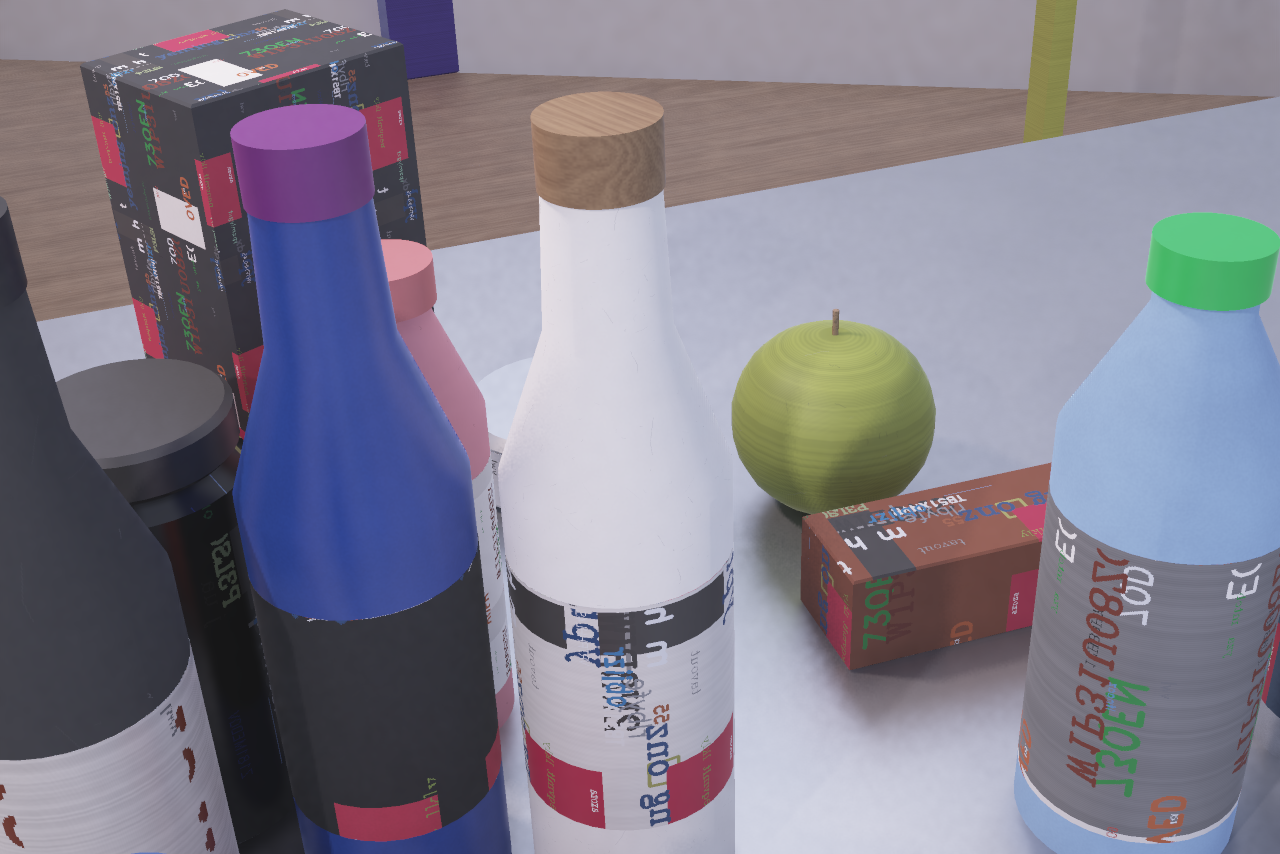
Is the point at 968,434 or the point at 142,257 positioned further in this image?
the point at 968,434

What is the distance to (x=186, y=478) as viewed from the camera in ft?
1.34

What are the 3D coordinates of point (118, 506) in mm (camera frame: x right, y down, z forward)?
(-117, 18, 346)

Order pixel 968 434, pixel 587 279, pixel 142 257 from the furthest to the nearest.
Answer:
pixel 968 434
pixel 142 257
pixel 587 279

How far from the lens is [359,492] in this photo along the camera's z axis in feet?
1.20

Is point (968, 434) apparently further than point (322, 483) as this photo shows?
Yes

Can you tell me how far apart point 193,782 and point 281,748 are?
0.09m

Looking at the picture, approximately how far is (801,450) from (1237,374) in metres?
0.21

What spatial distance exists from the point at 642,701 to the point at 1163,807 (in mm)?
155

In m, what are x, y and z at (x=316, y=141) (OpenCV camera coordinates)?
(-0.071, -0.062, 0.337)

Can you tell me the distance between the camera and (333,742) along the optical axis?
40.1 centimetres

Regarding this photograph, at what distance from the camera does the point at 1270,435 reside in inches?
15.09

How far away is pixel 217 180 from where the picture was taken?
44.3 cm

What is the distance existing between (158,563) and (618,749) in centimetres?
12.7

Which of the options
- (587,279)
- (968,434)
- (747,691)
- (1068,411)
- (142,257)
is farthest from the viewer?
(968,434)

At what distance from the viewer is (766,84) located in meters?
3.41

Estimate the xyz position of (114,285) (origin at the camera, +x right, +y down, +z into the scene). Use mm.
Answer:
(-892, -240, 2622)

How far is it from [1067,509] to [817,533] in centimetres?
14.0

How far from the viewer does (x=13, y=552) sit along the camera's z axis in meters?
0.33

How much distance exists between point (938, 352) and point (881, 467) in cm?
16.9

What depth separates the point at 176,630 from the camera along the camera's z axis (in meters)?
0.36

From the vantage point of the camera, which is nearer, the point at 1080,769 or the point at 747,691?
the point at 1080,769

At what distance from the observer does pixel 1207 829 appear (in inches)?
17.42
